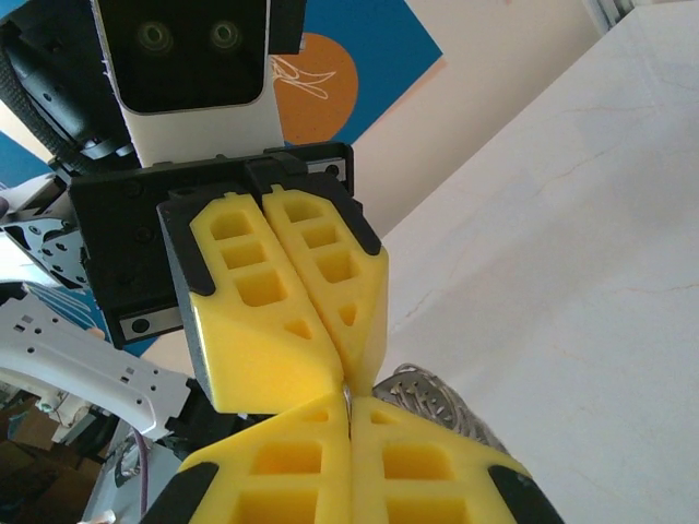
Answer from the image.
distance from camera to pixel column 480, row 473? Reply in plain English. Its depth is about 6.1 cm.
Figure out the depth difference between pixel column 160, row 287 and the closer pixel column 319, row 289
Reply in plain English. 4.2 cm farther.
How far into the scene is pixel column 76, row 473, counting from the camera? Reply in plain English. That's 248.4 cm.
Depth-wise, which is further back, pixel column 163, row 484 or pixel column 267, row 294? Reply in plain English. Pixel column 163, row 484, I'd say.
